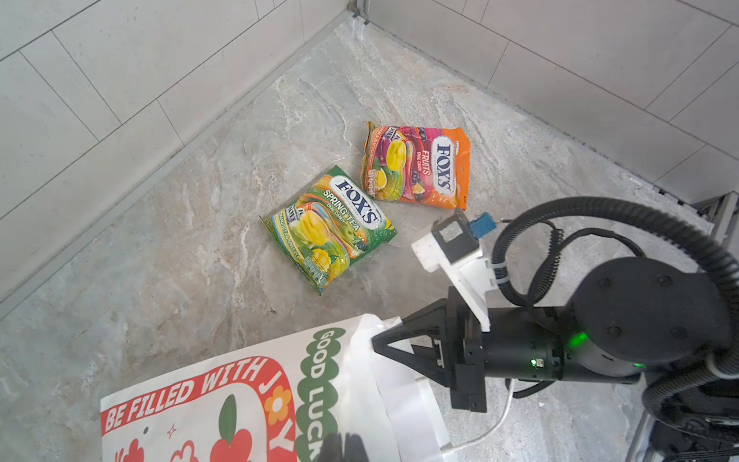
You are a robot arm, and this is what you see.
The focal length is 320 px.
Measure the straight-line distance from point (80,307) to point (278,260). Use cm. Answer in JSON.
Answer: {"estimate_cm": 26.5}
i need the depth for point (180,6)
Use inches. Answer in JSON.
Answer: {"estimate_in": 17.1}
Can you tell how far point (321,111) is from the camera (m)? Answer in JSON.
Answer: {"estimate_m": 0.574}
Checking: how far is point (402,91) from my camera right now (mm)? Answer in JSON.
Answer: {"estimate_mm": 610}
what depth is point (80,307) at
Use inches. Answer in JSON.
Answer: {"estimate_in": 15.2}
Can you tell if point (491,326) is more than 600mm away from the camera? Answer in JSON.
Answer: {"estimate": false}
